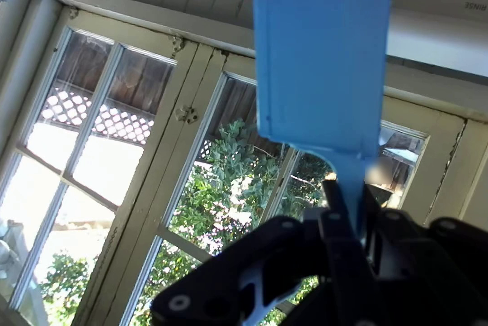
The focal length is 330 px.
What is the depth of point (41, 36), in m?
1.082
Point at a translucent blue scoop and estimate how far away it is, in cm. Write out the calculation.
Pixel: (321, 36)
Endpoints: (258, 115), (380, 115)
Apparent size = 380 - 258 = 122 px
True size ≈ 5.2 cm
Depth = focal length × true size / apparent size = 330 × 5.2 / 122 = 14.1 cm
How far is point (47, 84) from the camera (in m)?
1.084
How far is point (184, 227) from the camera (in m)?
0.824
